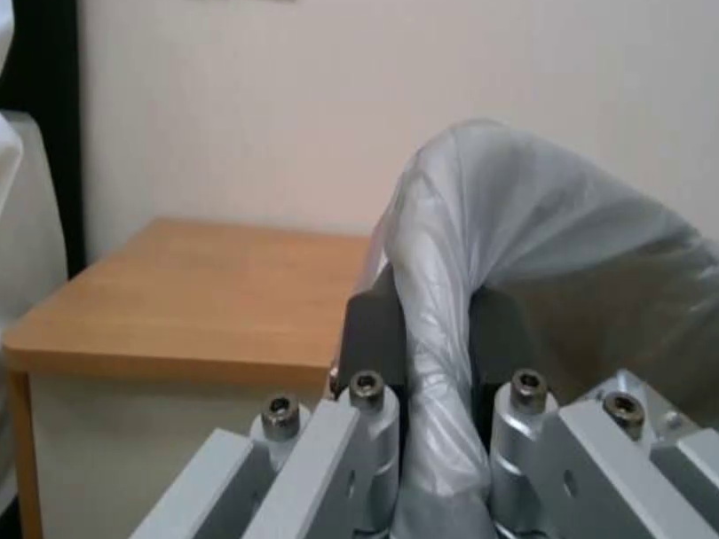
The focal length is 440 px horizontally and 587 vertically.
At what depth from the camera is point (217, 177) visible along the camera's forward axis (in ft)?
2.02

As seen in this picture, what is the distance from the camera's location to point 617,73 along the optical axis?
2.064ft

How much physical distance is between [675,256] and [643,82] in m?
0.63

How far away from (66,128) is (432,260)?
1.972 feet

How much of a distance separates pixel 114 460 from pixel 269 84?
0.40m

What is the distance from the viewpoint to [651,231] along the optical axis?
138 mm

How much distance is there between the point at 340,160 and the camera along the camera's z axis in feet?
2.05

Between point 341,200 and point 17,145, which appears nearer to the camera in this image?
point 17,145

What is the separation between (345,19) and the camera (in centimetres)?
58.8

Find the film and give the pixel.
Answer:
[436, 314]

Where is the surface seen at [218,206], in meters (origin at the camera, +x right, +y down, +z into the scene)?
(-0.198, -0.067, 0.625)

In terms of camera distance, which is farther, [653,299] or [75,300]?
[75,300]

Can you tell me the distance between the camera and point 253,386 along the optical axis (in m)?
0.32

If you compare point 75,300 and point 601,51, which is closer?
point 75,300

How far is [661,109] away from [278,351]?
662 mm

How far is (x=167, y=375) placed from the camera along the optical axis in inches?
11.83

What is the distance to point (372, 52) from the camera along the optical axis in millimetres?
599

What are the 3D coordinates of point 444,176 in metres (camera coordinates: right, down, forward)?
(0.024, -0.020, 0.123)
